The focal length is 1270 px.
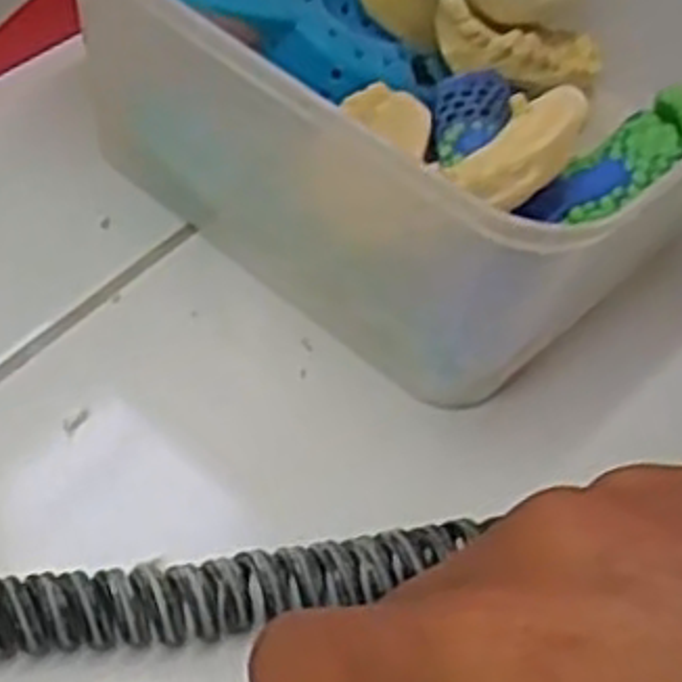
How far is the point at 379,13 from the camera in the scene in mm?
383

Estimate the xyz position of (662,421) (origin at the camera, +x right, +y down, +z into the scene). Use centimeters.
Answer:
(8.0, 2.1, 33.4)

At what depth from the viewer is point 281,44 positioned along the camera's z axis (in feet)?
1.19

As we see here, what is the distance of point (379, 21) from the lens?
0.38 m

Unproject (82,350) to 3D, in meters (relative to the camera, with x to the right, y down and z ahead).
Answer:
(-0.065, 0.002, 0.313)

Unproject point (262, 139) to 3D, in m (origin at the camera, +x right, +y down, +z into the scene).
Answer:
(-0.018, -0.045, 0.295)

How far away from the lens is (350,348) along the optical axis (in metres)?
0.32

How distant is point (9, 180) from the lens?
13.58 inches

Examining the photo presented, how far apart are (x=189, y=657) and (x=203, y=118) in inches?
5.10

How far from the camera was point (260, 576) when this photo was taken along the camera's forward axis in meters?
0.26

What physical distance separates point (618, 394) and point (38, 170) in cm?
16.6

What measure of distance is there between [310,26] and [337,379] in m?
0.10

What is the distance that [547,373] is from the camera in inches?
13.13

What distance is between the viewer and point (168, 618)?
0.26 meters

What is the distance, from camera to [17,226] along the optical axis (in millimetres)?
334
